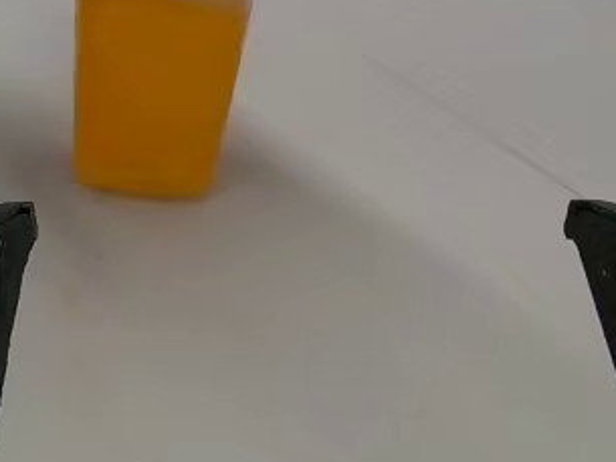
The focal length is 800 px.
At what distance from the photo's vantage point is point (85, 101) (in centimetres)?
27.4

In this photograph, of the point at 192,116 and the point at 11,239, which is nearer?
the point at 11,239

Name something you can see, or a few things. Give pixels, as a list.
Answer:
- orange drink (162, 81)

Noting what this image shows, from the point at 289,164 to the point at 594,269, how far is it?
240 millimetres

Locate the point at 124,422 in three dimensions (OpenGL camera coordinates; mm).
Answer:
(-53, -55, -230)

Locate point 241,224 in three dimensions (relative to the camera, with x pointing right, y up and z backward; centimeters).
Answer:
(-2.5, 0.3, -30.1)

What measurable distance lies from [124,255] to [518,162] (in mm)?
189

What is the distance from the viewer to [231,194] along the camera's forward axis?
12.34 inches

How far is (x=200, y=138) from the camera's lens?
289mm

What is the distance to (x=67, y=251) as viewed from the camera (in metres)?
0.272

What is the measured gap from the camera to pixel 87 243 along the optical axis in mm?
277

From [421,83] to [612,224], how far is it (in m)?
0.321

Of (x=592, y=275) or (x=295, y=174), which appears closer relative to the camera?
(x=592, y=275)

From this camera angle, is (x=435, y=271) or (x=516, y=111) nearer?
(x=435, y=271)

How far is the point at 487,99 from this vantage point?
0.410 m

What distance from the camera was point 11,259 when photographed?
0.092 m

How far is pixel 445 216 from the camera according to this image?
13.00 inches

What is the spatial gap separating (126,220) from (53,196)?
0.030 metres
